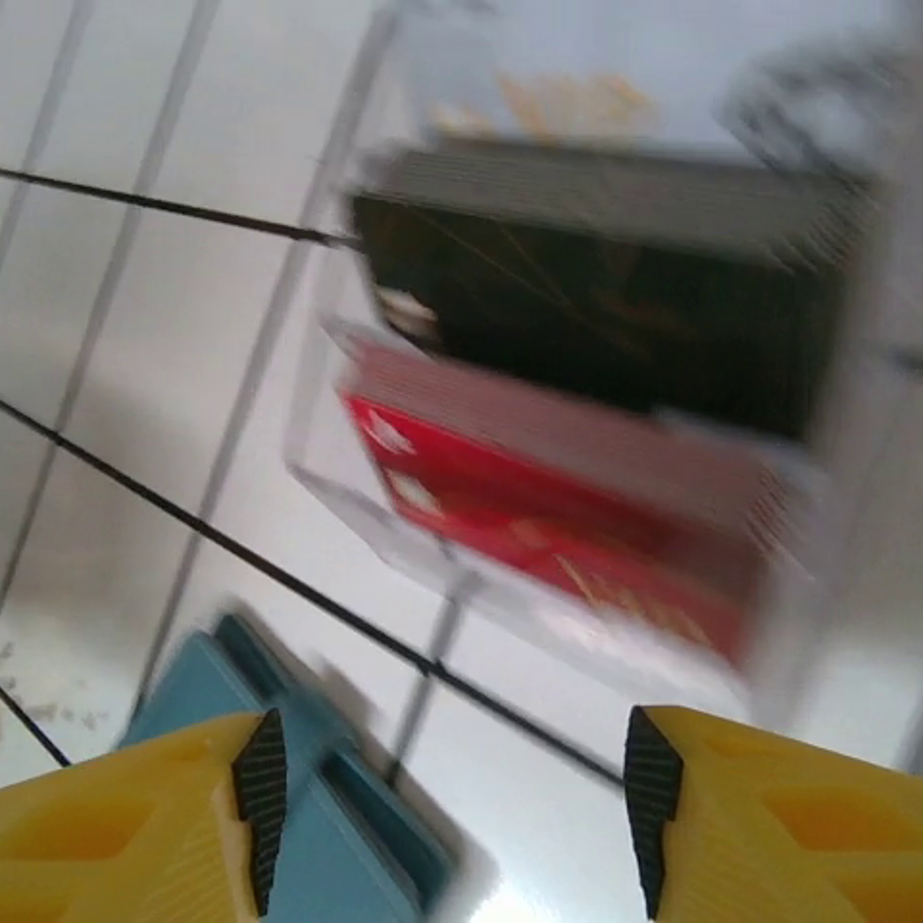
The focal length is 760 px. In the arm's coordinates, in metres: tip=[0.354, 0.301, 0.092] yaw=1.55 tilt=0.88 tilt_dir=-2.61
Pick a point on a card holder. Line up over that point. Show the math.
Card holder: at (352, 825)
Spot straight below the gripper: (663, 711)
Error right in the picture ≈ -0.073 m
Error up in the picture ≈ -0.027 m
Picture right, in the arm's axes = (cos(yaw), sin(yaw)) = (cos(1.55), sin(1.55)) = (0.021, 1.000)
Picture up, in the arm's axes = (-sin(yaw), cos(yaw)) = (-1.000, 0.021)
Move = error right × picture right + error up × picture up = -0.073 × (0.021, 1.000) + (-0.027) × (-1.000, 0.021) = (0.025, -0.074) m
Target = tip + move = (0.354, 0.301) + (0.025, -0.074) = (0.379, 0.227) m
Distance to move = √(0.025² + (-0.074)²) = 0.078 m
Lined up before the move (within 0.02 m)? 0.078 ≥ 0.02, so no
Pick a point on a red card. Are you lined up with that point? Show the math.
Red card: at (572, 520)
Spot straight below the gripper: (663, 711)
Error right in the picture ≈ 0.001 m
Error up in the picture ≈ 0.034 m
Picture right, in the arm's axes = (cos(yaw), sin(yaw)) = (cos(1.55), sin(1.55)) = (0.021, 1.000)
Picture up, in the arm's axes = (-sin(yaw), cos(yaw)) = (-1.000, 0.021)
Move = error right × picture right + error up × picture up = 0.001 × (0.021, 1.000) + 0.034 × (-1.000, 0.021) = (-0.034, 0.002) m
Target = tip + move = (0.354, 0.301) + (-0.034, 0.002) = (0.320, 0.303) m
Distance to move = √((-0.034)² + 0.002²) = 0.034 m
Lined up (within 0.02 m)? 0.034 ≥ 0.02, so no
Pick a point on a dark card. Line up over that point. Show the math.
Dark card: at (610, 329)
Spot straight below the gripper: (663, 711)
Error right in the picture ≈ 0.014 m, after correcting for the viewing angle (in raw pixels, the point is left of the landing spot)
Error up in the picture ≈ 0.063 m
Picture right, in the arm's axes = (cos(yaw), sin(yaw)) = (cos(1.55), sin(1.55)) = (0.021, 1.000)
Picture up, in the arm's axes = (-sin(yaw), cos(yaw)) = (-1.000, 0.021)
Move = error right × picture right + error up × picture up = 0.014 × (0.021, 1.000) + 0.063 × (-1.000, 0.021) = (-0.063, 0.015) m
Target = tip + move = (0.354, 0.301) + (-0.063, 0.015) = (0.291, 0.316) m
Distance to move = √((-0.063)² + 0.015²) = 0.065 m
Lined up before the move (within 0.02 m)? 0.065 ≥ 0.02, so no
